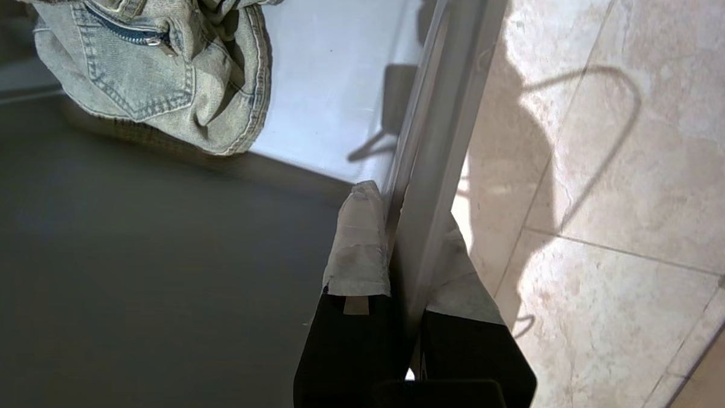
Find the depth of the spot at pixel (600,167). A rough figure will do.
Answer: Looks like 56 cm.
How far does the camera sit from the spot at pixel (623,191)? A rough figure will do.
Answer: That's 57 cm.
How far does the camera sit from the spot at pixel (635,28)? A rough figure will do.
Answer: Depth: 51 cm.
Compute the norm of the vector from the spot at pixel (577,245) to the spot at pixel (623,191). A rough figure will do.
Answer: About 10 cm.
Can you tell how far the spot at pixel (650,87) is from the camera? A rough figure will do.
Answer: It's about 52 cm away.
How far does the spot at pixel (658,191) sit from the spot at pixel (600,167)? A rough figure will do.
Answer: Straight line: 9 cm.
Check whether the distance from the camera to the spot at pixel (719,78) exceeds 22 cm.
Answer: yes
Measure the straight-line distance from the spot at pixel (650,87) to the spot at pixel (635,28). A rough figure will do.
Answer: Somewhere around 8 cm.
